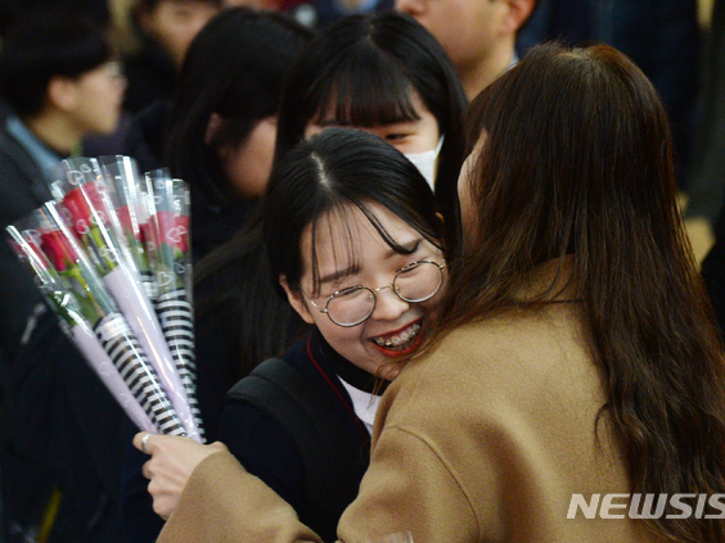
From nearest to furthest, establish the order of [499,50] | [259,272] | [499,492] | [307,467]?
[499,492] → [307,467] → [259,272] → [499,50]

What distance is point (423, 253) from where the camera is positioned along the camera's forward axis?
3.36 metres

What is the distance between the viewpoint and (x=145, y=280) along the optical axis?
11.7ft

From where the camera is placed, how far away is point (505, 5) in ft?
17.7

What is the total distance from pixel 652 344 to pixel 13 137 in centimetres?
516

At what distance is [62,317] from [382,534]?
3.51ft

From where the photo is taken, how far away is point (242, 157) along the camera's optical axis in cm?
480

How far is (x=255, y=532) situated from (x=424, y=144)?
5.11ft

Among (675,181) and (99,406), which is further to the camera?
(99,406)

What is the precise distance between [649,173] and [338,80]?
5.05 feet

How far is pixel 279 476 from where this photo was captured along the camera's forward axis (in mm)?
3278

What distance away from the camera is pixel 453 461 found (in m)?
2.61

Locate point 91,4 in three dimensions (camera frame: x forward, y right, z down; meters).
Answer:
(10.88, -1.47, -1.45)

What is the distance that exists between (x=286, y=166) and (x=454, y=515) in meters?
1.13

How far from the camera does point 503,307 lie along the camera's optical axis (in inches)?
110

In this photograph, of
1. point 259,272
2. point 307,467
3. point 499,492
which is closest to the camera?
point 499,492

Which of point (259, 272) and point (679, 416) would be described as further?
point (259, 272)

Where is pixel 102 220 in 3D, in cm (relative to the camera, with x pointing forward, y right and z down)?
(351, -46, -9)

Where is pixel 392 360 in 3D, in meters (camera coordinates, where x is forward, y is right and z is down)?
(3.31, 0.05, 0.15)

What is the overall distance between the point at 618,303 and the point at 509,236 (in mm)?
184

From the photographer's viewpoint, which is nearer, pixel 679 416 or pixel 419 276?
pixel 679 416

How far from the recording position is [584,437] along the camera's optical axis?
2.69 metres

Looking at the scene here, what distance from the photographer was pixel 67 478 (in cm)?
466
